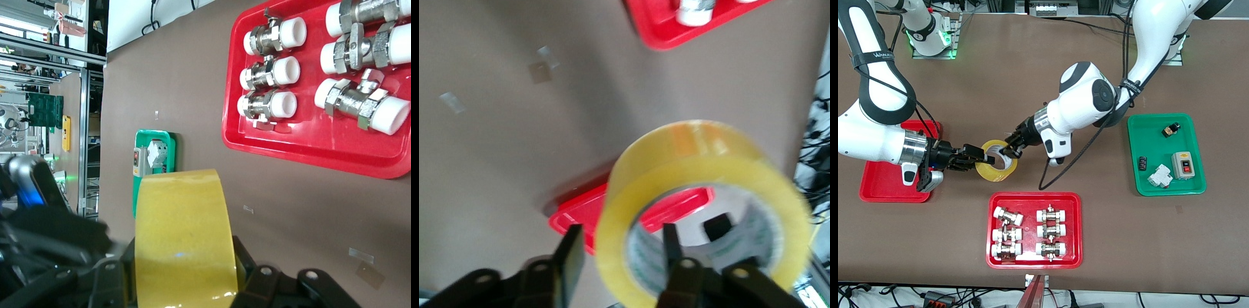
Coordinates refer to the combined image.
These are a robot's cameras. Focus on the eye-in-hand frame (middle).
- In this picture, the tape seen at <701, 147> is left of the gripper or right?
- right
